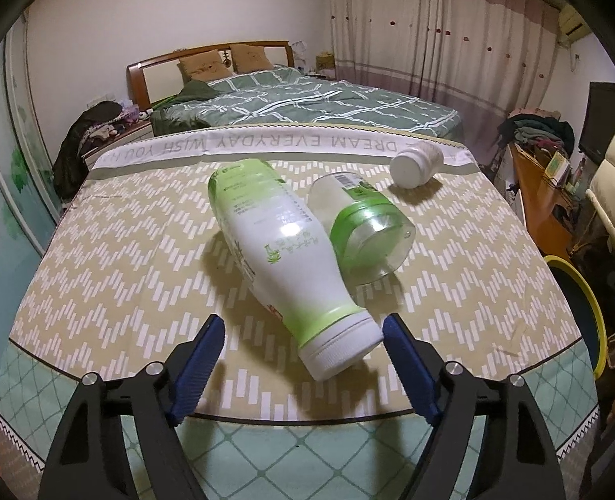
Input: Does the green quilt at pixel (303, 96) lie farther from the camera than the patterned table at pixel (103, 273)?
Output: Yes.
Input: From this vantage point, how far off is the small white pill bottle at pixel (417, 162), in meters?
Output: ~0.229 m.
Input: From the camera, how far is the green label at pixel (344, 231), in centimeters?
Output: ~14.6 cm.
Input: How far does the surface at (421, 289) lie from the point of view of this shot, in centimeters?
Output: ~16.5 cm.
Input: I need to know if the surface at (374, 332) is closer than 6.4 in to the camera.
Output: Yes.
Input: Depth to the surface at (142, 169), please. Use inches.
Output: ~11.0 in.
